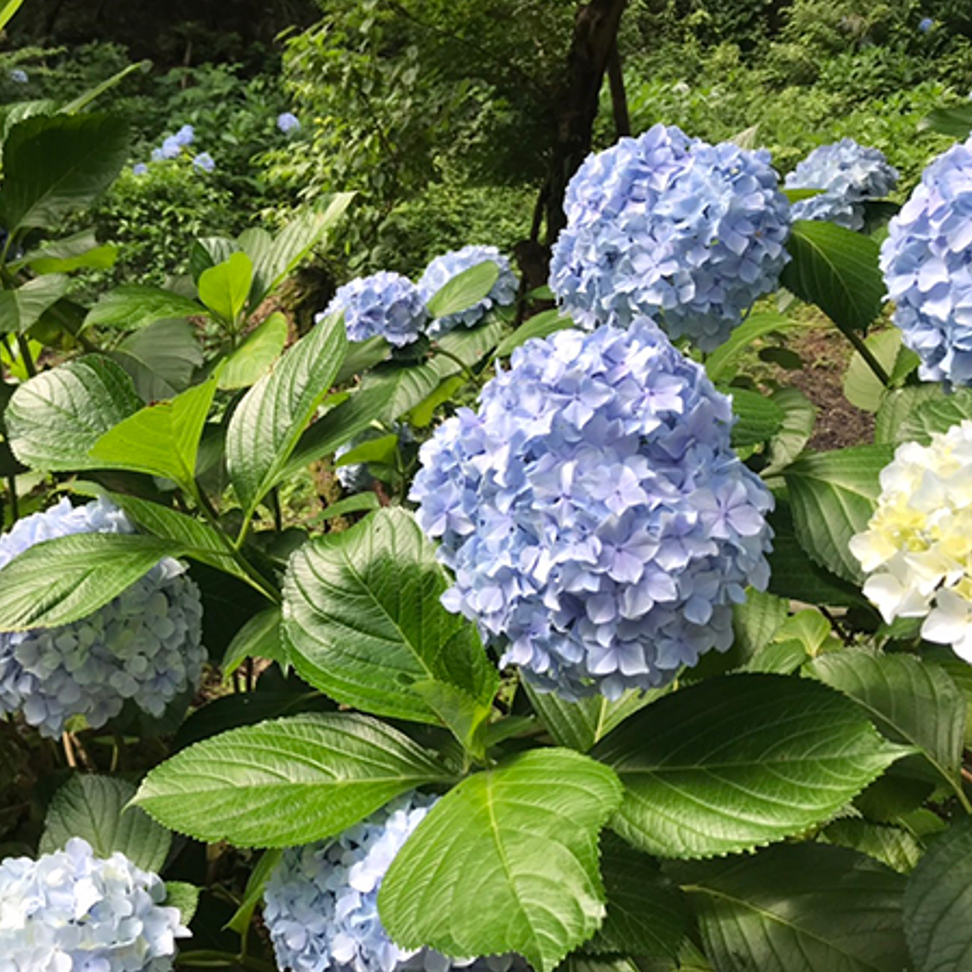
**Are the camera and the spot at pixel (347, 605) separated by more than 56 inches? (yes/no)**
No

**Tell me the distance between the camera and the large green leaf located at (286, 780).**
29.3 inches

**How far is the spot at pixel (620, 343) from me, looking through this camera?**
28.3 inches

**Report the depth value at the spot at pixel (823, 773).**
26.2 inches

